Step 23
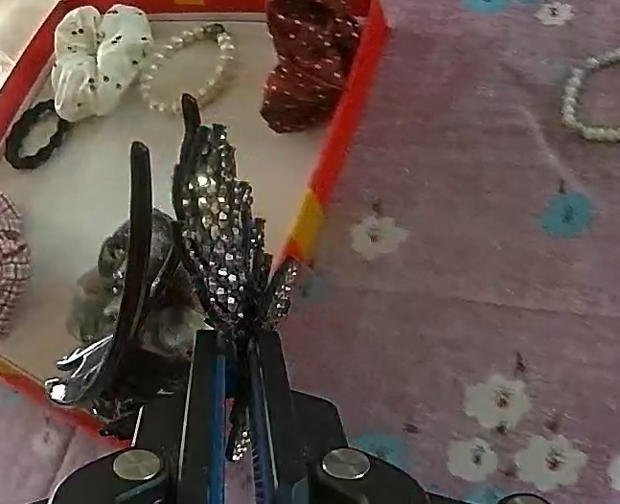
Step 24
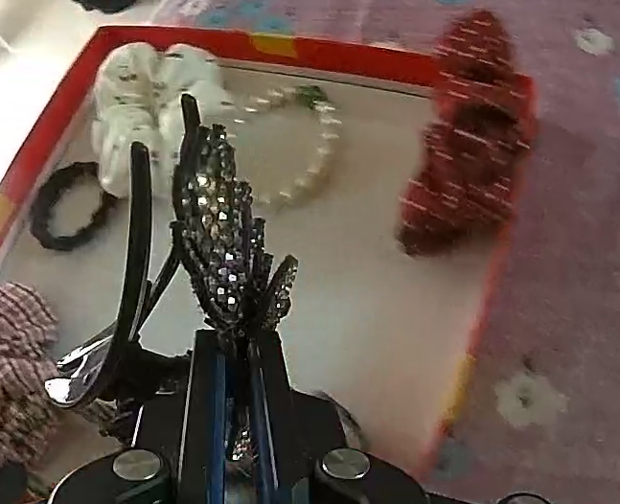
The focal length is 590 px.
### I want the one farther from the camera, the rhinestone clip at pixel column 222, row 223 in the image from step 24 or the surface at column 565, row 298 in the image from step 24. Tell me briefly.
That's the surface at column 565, row 298 in the image from step 24.

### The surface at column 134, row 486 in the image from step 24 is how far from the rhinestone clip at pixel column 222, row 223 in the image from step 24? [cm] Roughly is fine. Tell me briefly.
I'd say 6 cm.

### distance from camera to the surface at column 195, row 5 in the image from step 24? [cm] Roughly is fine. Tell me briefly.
Estimated at 36 cm.

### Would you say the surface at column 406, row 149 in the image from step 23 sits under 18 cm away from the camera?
No.

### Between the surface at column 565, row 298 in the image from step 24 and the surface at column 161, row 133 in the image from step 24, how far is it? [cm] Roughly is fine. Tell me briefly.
The distance is about 20 cm.

